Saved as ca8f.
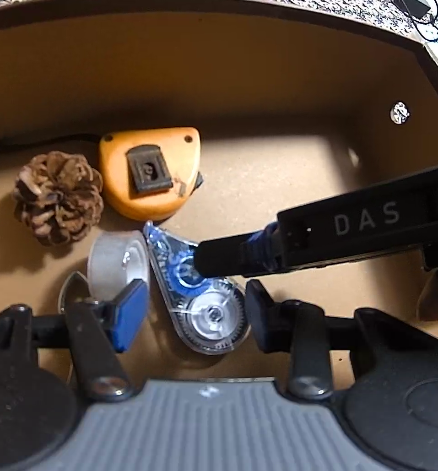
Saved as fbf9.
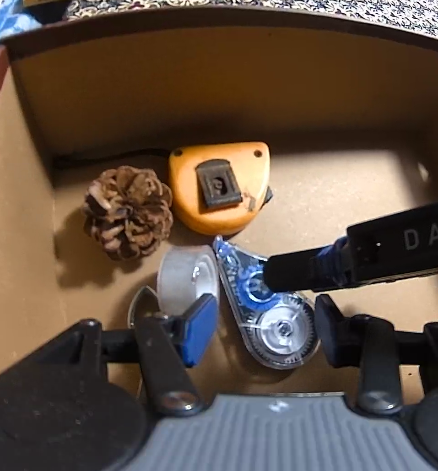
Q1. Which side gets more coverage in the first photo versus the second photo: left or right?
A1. Right.

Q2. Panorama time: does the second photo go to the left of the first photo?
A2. Yes.

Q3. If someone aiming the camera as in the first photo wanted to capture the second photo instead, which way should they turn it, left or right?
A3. Left.

